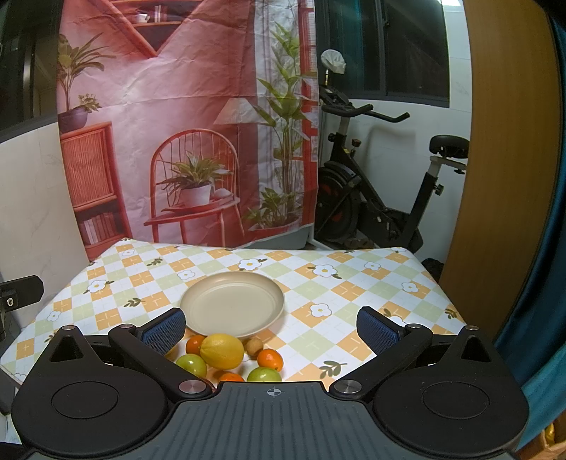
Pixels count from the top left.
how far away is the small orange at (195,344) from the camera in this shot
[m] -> roughly 0.375 meters
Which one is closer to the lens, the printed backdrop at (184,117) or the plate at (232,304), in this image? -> the plate
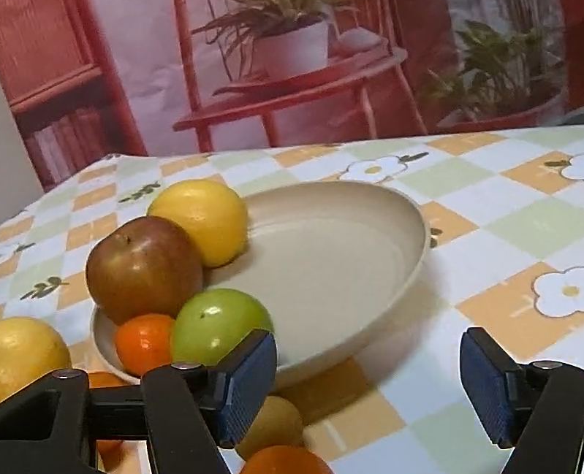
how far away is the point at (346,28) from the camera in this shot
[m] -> roughly 0.966 meters
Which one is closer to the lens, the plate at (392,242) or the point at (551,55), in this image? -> the plate at (392,242)
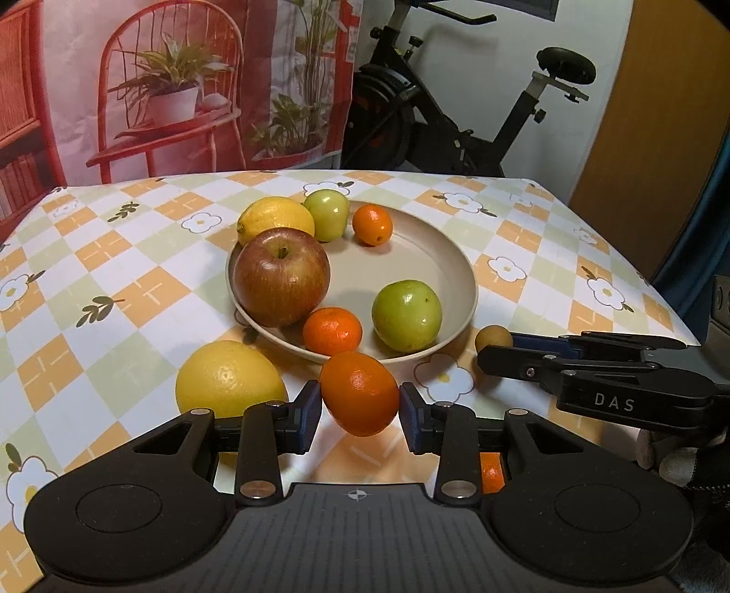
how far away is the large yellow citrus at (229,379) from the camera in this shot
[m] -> roughly 0.148 meters
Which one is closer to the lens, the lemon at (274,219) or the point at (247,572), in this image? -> the point at (247,572)
